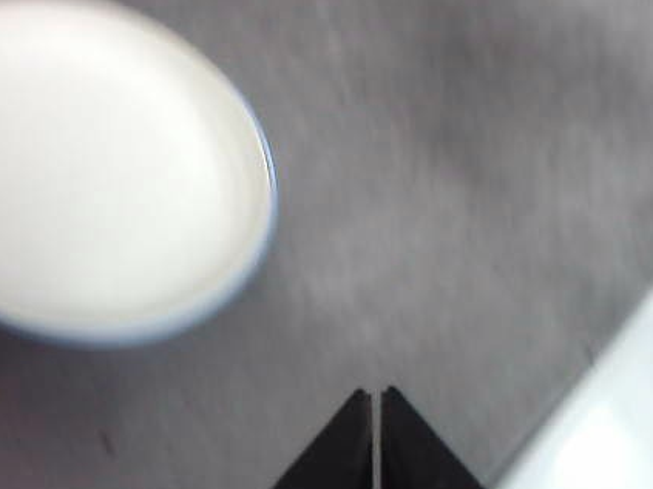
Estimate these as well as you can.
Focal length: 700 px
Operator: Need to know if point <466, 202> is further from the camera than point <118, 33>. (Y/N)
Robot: Y
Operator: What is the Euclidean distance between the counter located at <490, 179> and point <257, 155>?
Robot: around 20.5 centimetres
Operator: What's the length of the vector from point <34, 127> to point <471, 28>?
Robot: around 38.7 centimetres
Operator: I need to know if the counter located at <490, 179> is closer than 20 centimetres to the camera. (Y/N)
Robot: N
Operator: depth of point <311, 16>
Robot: around 54.1 centimetres
